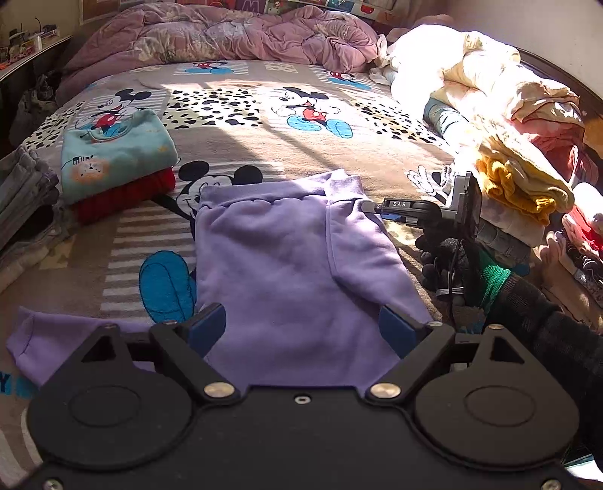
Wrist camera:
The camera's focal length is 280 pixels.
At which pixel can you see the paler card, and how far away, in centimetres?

I can't spot any paler card.

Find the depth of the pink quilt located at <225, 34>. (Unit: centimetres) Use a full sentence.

Seen from the camera, the pink quilt located at <225, 34> lies at a depth of 102.9 centimetres.

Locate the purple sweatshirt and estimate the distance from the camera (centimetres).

<286, 264>, 38.2 centimetres

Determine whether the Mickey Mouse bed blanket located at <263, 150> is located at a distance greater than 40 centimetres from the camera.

yes

